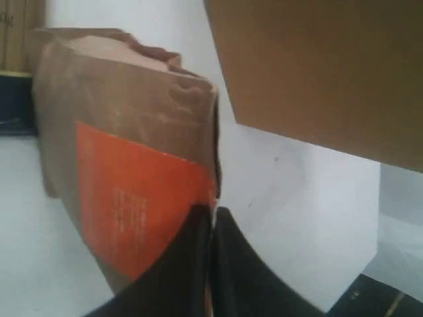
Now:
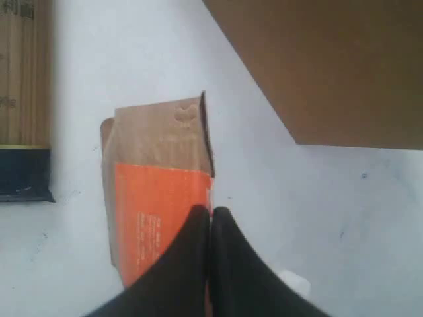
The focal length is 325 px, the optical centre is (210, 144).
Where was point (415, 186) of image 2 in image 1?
[307, 173]
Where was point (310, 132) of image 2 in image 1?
[254, 116]
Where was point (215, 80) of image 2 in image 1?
[181, 46]
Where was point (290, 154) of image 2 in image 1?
[227, 131]
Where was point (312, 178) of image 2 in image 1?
[239, 155]
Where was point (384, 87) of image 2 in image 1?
[339, 98]
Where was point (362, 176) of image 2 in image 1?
[275, 159]
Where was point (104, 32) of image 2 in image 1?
out of view
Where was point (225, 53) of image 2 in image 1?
[195, 21]
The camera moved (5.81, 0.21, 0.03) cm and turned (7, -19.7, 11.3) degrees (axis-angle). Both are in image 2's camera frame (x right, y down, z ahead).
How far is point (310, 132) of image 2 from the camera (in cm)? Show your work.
Same point in image 1: (254, 116)
Lens distortion: small
Without the rotation = (254, 116) rotated by (-7, 19.7, -11.3) degrees = (374, 134)
Disparity in x = 374 - 310 = 64 px
Pixels from centre = 374 - 210 = 164 px
Depth = (focal length * move right - pixels from centre * move ahead) / disparity = (325 * 5.81 - 164 * 0.03) / 64 = (1888.25 - 4.92) / 64 = 1883.33 / 64 = 29.4 cm
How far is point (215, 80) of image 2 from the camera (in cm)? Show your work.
Same point in image 1: (181, 46)
Lens distortion: small
Without the rotation = (181, 46) rotated by (-7, 19.7, -11.3) degrees = (278, 83)
Disparity in x = 278 - 215 = 63 px
Pixels from centre = 278 - 210 = 68 px
Depth = (focal length * move right - pixels from centre * move ahead) / disparity = (325 * 5.81 - 68 * 0.03) / 63 = (1888.25 - 2.04) / 63 = 1886.21 / 63 = 29.9 cm
